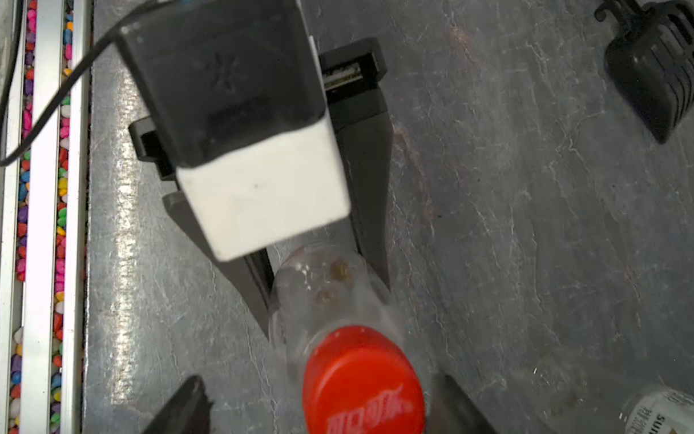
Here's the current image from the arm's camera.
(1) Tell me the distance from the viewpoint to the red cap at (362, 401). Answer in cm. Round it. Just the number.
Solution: 9
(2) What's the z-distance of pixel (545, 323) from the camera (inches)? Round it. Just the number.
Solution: 15
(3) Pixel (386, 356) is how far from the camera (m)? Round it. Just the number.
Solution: 0.09
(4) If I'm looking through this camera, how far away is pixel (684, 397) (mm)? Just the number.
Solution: 275
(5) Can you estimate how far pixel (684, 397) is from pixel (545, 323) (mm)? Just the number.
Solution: 114
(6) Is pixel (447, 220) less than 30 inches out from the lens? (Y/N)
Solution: Y.
